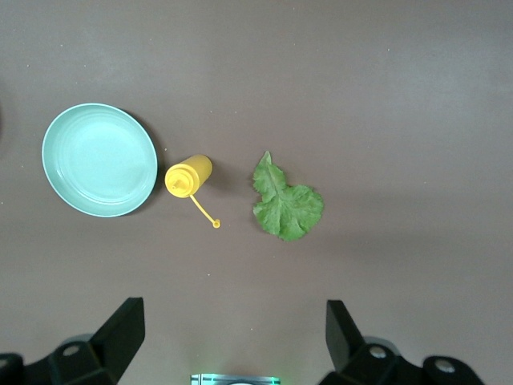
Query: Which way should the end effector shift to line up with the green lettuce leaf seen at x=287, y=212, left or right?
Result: Hmm, right.
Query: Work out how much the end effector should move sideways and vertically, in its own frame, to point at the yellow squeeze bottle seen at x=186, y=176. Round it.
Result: You'd move 3 inches to the left and 2 inches up.
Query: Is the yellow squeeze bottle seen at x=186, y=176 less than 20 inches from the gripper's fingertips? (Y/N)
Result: Y
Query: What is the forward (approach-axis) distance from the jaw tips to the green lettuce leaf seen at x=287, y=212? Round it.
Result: It's 16 inches.
